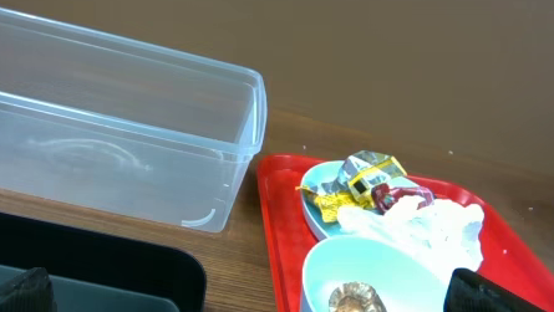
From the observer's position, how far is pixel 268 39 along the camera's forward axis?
0.577m

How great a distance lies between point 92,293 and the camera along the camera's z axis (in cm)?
26.7

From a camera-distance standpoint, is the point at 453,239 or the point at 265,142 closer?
the point at 453,239

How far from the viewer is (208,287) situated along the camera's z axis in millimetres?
305

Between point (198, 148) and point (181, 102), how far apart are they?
178 mm

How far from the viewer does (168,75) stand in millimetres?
441

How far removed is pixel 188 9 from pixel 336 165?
11.75 inches

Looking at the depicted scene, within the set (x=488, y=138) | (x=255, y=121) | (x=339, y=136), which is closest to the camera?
(x=255, y=121)

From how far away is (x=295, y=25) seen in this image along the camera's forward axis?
56.8 centimetres

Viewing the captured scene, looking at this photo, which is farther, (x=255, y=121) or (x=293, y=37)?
(x=293, y=37)

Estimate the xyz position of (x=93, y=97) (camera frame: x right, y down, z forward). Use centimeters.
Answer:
(-21.0, -6.7, 44.9)

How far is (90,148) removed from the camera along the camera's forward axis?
0.976ft

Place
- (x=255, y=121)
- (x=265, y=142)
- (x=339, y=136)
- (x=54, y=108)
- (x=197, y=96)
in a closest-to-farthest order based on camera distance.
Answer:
1. (x=54, y=108)
2. (x=255, y=121)
3. (x=197, y=96)
4. (x=265, y=142)
5. (x=339, y=136)

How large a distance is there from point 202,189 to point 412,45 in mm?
413

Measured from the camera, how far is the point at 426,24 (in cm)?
57.4

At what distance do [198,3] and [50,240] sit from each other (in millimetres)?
396

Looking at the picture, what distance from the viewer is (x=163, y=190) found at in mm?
323

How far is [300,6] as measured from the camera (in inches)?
21.85

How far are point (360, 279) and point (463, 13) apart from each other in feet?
1.410

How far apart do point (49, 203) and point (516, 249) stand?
477 millimetres

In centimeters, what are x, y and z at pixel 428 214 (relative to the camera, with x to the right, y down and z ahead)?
(13.5, 5.2, 37.1)

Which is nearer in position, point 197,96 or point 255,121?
point 255,121

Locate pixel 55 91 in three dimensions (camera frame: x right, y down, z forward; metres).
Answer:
(-0.254, -0.074, 0.445)
